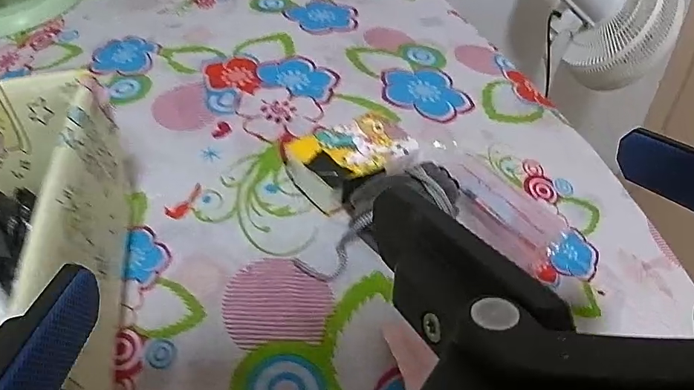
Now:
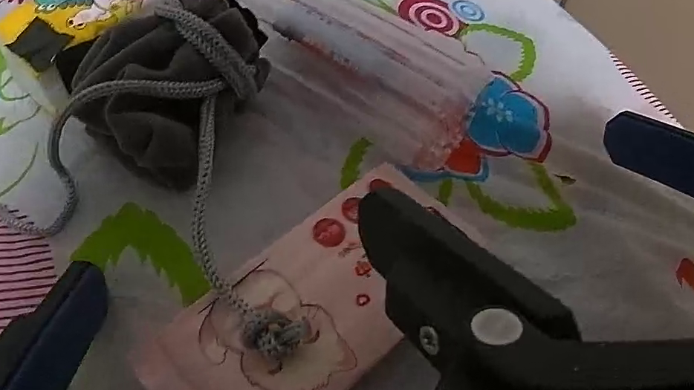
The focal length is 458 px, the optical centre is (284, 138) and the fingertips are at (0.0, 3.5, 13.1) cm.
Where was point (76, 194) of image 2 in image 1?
[345, 261]
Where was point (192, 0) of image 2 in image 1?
[429, 170]
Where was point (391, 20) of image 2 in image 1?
[519, 190]
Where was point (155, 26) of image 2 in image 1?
[407, 180]
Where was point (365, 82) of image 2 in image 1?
[505, 229]
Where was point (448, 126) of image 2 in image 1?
[542, 256]
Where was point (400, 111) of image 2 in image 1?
[521, 246]
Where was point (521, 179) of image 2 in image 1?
[576, 289]
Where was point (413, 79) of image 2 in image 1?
[529, 229]
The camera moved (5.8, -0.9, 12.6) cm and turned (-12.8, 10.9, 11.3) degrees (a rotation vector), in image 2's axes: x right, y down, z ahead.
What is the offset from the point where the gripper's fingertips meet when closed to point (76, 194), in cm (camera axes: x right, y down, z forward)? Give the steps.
Same point in image 1: (345, 261)
Lens distortion: too large to triangulate
Estimated depth ≈ 13.2 cm
Right of the camera ≈ -6.5 cm
Down from the camera ≈ 1.7 cm
Offset = (right, down, depth) − fingertips = (-6.5, 1.7, 13.2) − (0.0, 3.5, 13.1) = (-6.5, -1.8, 0.1) cm
Would the fingertips close on that exact spot? no
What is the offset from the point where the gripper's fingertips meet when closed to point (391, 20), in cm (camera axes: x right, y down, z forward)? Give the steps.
Same point in image 1: (519, 190)
Lens distortion: too large to triangulate
Estimated depth ≈ 15.2 cm
Right of the camera ≈ 3.7 cm
Down from the camera ≈ -4.1 cm
Offset = (right, down, depth) − fingertips = (3.7, -4.1, 15.2) − (0.0, 3.5, 13.1) = (3.7, -7.6, 2.1) cm
Would the fingertips close on that exact spot? no
